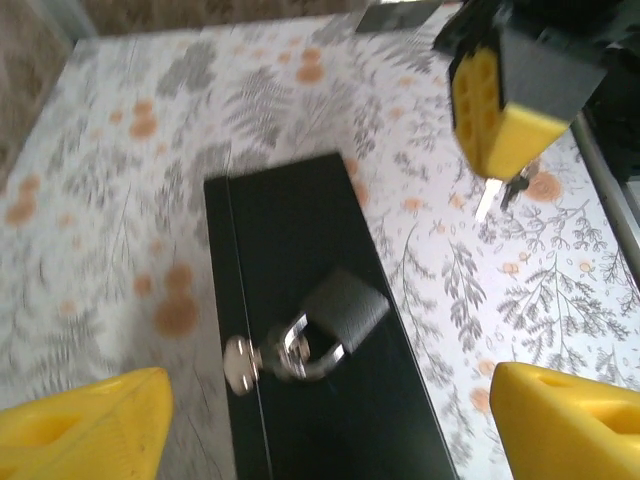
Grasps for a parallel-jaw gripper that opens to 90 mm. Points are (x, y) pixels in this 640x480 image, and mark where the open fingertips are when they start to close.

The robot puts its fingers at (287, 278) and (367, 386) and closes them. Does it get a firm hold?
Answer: Yes

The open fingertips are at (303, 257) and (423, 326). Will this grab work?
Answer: Yes

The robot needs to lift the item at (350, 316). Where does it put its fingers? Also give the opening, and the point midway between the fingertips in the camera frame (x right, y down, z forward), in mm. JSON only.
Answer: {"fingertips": [[285, 273], [386, 382]], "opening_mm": 69, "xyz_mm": [4, 38, 178]}

